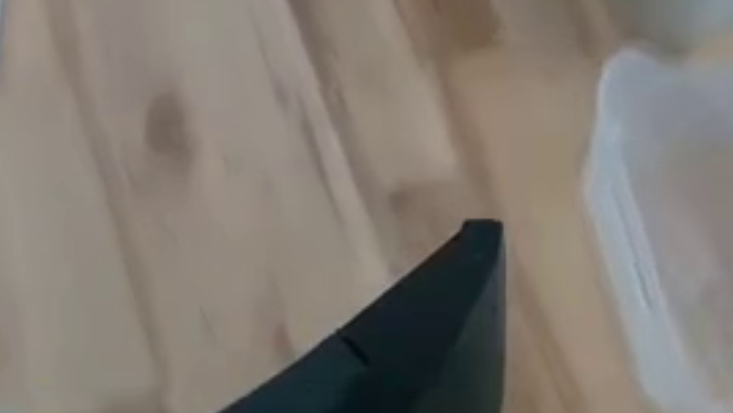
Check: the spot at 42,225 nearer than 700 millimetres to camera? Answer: Yes
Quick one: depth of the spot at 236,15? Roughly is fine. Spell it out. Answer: Four hundred seventeen millimetres
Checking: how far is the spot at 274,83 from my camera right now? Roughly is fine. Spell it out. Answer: Four hundred four millimetres
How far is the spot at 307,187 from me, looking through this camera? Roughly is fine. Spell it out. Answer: Three hundred eighty-seven millimetres
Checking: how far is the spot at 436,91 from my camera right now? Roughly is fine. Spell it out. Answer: Three hundred ninety-nine millimetres
